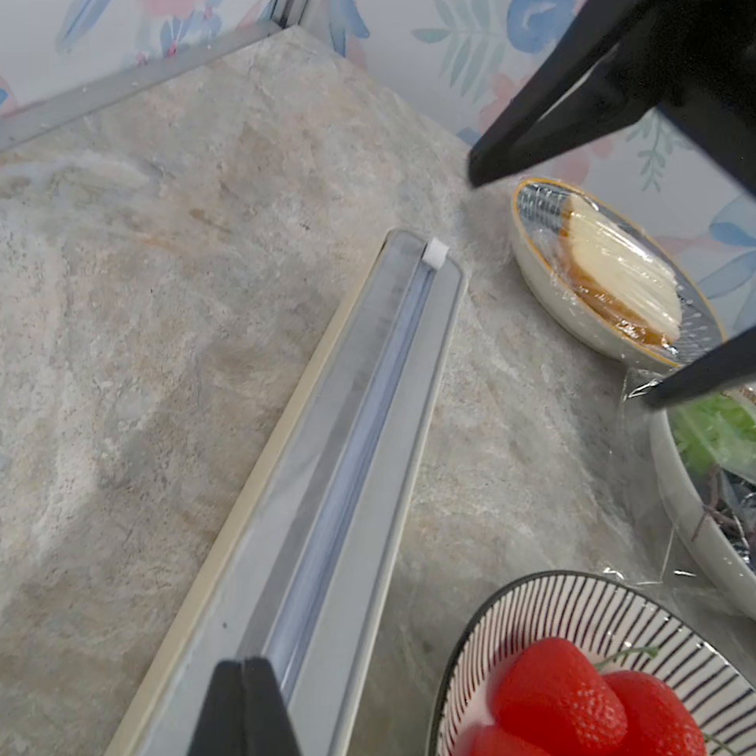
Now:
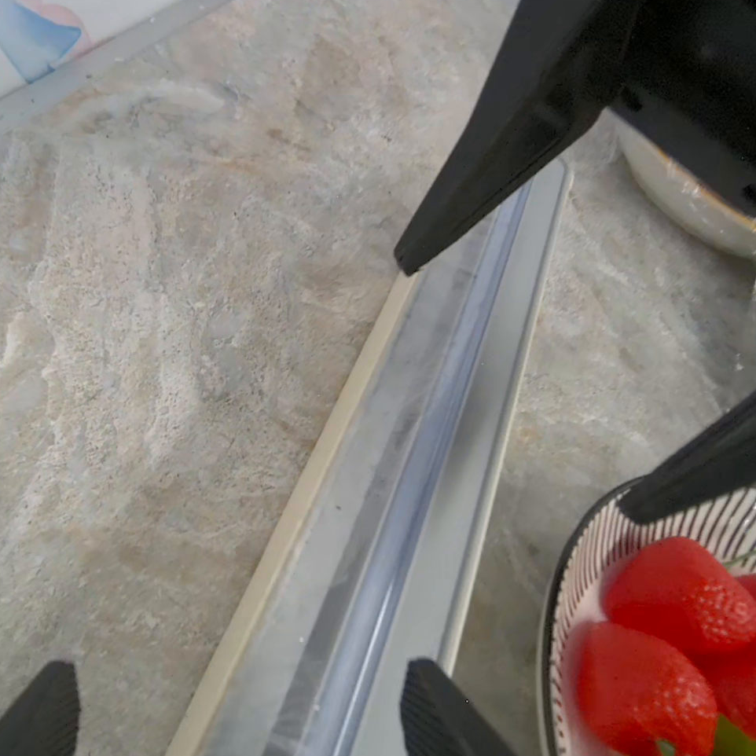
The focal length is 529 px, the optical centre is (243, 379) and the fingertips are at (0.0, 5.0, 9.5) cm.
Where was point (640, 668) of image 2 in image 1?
out of view
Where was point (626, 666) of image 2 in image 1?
out of view
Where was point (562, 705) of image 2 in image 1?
out of view
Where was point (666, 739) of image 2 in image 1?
out of view
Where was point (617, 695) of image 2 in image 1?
out of view
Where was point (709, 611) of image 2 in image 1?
[582, 717]
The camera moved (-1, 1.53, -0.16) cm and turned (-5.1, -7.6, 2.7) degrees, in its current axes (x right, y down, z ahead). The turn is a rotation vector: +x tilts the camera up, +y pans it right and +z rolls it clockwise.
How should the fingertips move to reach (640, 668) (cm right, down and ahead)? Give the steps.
In image 1: out of view, so can't triangulate
Estimated depth ≈ 17.0 cm
Right of the camera ≈ 12.8 cm
Down from the camera ≈ 8.7 cm
From the fingertips = (right, down, depth) − fingertips = (12.8, 8.7, 17.0) − (0.0, 5.0, 9.5) = (12.8, 3.7, 7.5) cm
Would closing now pinch that exact spot? no
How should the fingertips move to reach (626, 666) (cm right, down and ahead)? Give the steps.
In image 1: out of view, so can't triangulate
Estimated depth ≈ 17.4 cm
Right of the camera ≈ 12.7 cm
Down from the camera ≈ 8.8 cm
From the fingertips = (right, down, depth) − fingertips = (12.7, 8.8, 17.4) − (0.0, 5.0, 9.5) = (12.7, 3.8, 7.9) cm
Would closing now pinch that exact spot? no
